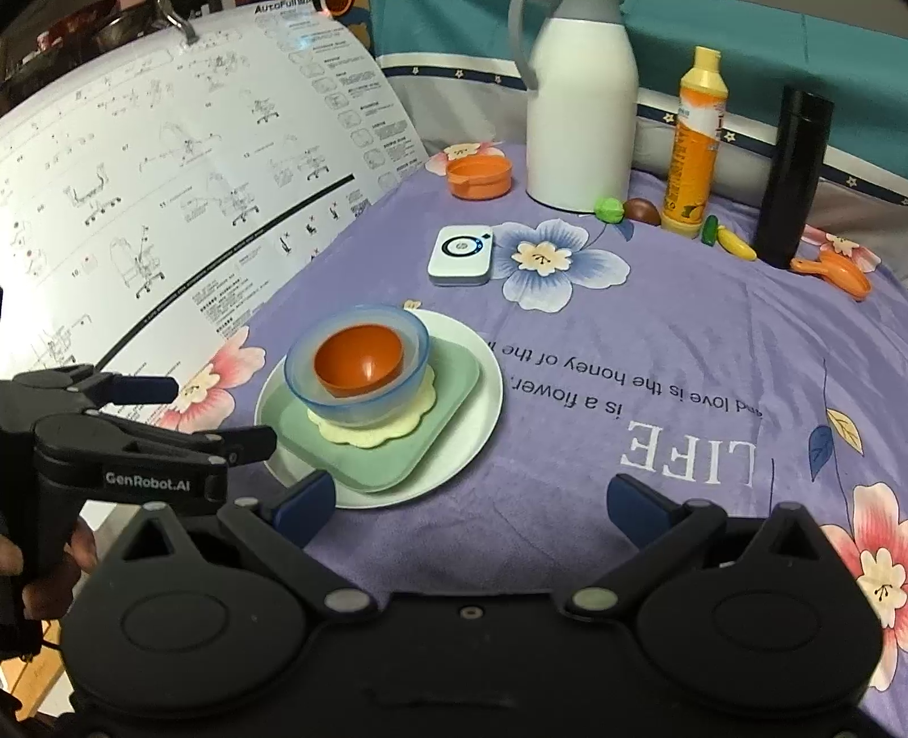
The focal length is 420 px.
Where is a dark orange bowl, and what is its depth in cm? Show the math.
Position in the image: (364, 357)
Edge pixels: (316, 375), (402, 344)
Apparent size = √((402 - 316)² + (375 - 344)²) = 91 px
True size ≈ 6.6 cm
Depth = focal length × true size / apparent size = 420 × 6.6 / 91 = 30.5 cm
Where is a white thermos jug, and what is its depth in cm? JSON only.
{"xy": [578, 75], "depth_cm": 37.9}
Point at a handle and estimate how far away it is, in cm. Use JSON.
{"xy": [515, 13], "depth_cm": 33.3}
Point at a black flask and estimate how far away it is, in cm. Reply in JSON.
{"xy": [793, 165], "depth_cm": 33.0}
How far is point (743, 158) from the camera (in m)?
0.429
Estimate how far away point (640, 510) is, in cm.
10.5
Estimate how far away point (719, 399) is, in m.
0.296
